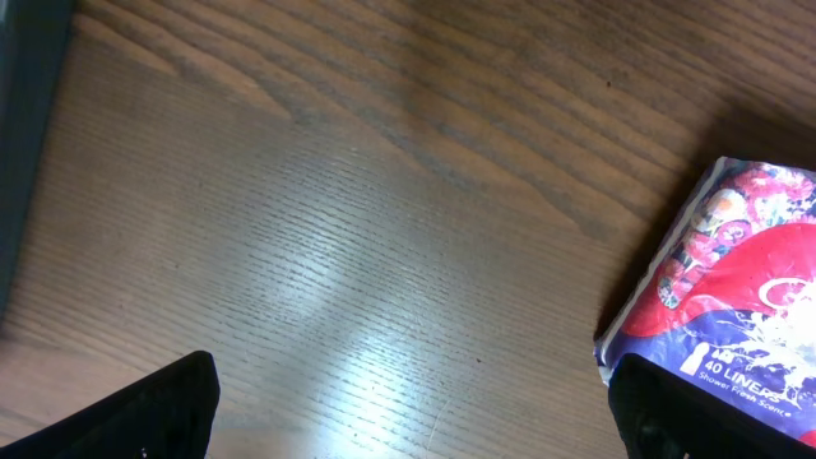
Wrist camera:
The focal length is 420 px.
fingertips to the purple pack at <740, 281> under 26 cm? (yes/no)
Yes
